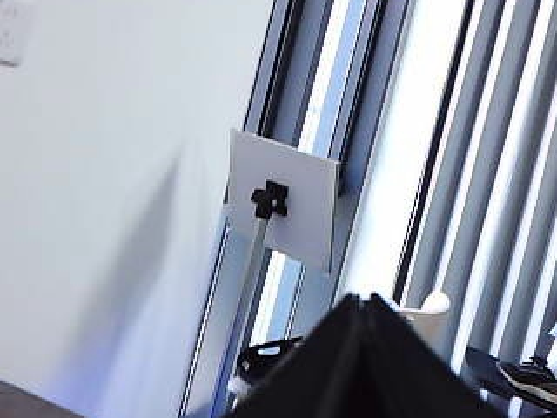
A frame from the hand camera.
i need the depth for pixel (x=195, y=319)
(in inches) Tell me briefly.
Along the camera's viewing axis, pixel (x=195, y=319) is 72.0 in out.
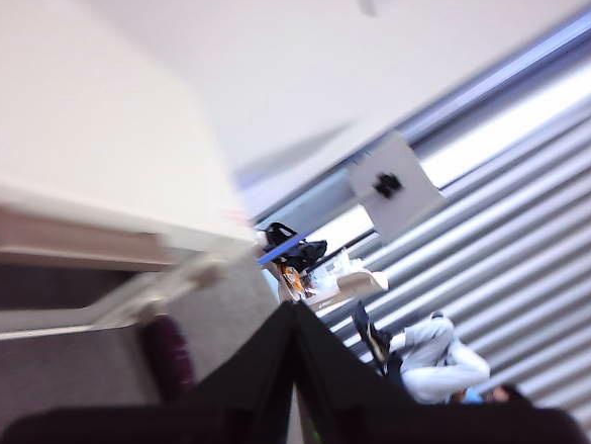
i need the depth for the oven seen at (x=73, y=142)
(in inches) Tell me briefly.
Along the camera's viewing axis, the oven seen at (x=73, y=142) is 11.5 in out.
